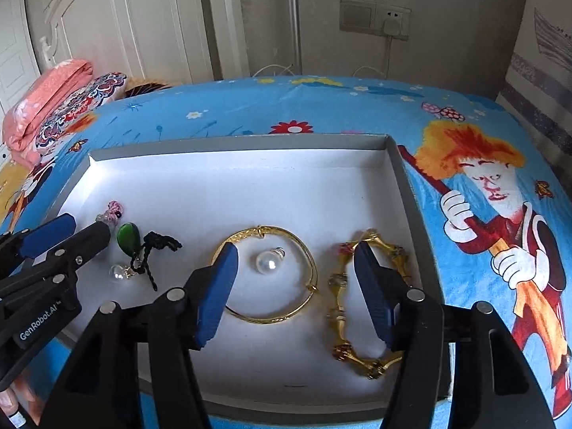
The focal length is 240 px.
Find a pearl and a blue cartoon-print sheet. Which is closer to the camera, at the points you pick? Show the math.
Pearl: at (267, 262), depth ~ 13.4 cm
Blue cartoon-print sheet: at (474, 163), depth ~ 19.5 cm
Comparison: 13.4 < 19.5
Answer: pearl
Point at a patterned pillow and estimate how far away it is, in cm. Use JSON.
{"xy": [104, 89], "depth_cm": 49.6}
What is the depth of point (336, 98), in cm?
27.8
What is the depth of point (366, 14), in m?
0.48
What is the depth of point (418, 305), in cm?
6.7
